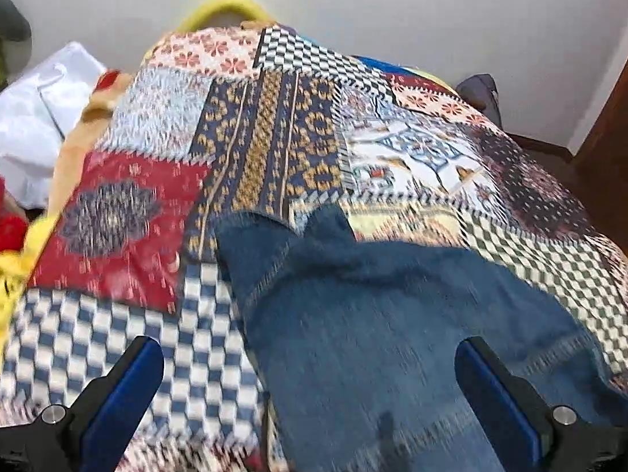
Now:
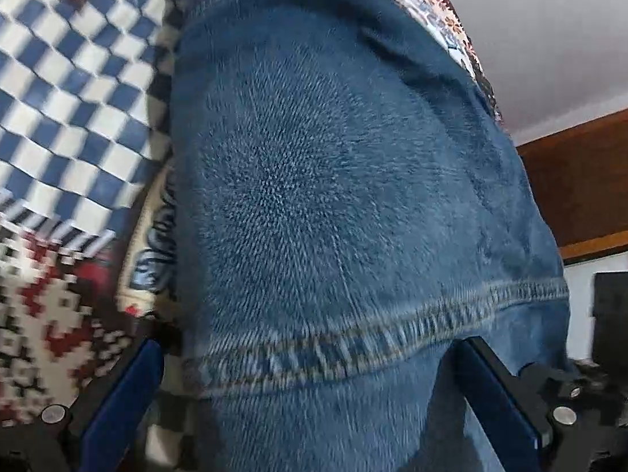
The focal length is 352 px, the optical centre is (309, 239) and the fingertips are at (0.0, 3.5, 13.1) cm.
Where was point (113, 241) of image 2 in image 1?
[258, 440]
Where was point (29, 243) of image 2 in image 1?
[212, 452]
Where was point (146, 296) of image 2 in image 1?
[282, 461]
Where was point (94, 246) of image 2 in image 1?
[250, 445]
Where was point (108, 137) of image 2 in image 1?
[234, 385]
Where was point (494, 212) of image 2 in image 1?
[482, 330]
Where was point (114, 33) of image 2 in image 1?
[207, 321]
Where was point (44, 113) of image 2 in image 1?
[190, 383]
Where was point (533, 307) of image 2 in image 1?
[553, 371]
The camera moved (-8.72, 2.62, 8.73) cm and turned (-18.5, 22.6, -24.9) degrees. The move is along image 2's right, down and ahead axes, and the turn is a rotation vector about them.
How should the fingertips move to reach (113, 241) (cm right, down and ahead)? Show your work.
Same point in image 1: (258, 440)
Lens distortion: too large to triangulate
Depth ≈ 12.8 cm
Right of the camera ≈ -8.0 cm
Down from the camera ≈ 0.1 cm
From the fingertips = (right, down, depth) − fingertips = (-8.0, 0.1, 12.8) − (0.0, 3.5, 13.1) = (-8.0, -3.4, -0.3) cm
If I closed now, would that point be between the fingertips? no
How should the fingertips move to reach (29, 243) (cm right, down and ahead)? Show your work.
Same point in image 1: (212, 452)
Lens distortion: too large to triangulate
Depth ≈ 11.1 cm
Right of the camera ≈ -11.5 cm
Down from the camera ≈ 0.2 cm
From the fingertips = (right, down, depth) − fingertips = (-11.5, 0.2, 11.1) − (0.0, 3.5, 13.1) = (-11.5, -3.3, -2.0) cm
If I closed now, would that point be between the fingertips? no
